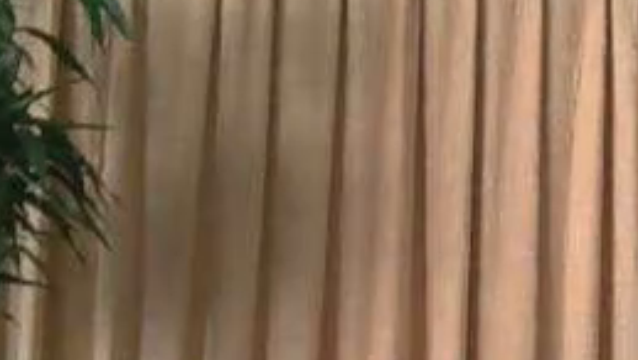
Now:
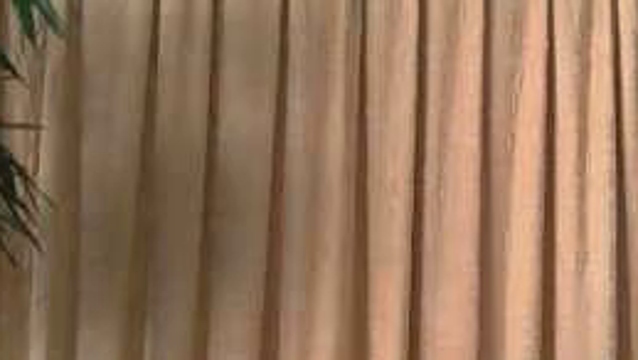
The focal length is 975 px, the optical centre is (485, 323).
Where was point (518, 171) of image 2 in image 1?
[576, 168]
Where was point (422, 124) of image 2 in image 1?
[480, 122]
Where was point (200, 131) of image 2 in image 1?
[262, 131]
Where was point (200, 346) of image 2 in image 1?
[261, 342]
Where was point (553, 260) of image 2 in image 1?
[610, 257]
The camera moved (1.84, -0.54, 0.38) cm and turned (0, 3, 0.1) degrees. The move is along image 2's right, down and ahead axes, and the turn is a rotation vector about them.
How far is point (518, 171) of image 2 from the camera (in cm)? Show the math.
In image 1: (576, 168)
Lens distortion: small
With the camera's turn undone = (576, 168) rotated by (0, -3, -0.1) degrees = (524, 168)
Shift in x = 524 − 518 = 6 px, too small to triangulate
Estimated depth ≈ 254.2 cm
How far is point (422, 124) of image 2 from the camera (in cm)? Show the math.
In image 1: (480, 122)
Lens distortion: small
With the camera's turn undone = (480, 122) rotated by (0, -3, -0.1) degrees = (429, 122)
Shift in x = 429 − 422 = 7 px, too small to triangulate
Estimated depth ≈ 253.7 cm
